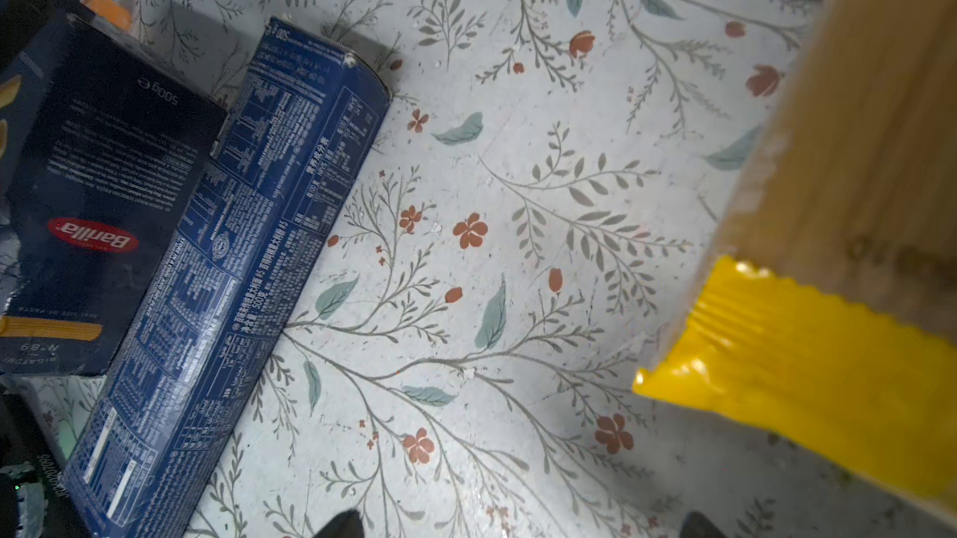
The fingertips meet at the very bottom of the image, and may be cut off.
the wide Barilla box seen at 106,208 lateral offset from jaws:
9in left
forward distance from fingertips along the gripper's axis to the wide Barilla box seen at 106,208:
6in
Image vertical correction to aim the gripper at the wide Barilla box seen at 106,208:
up
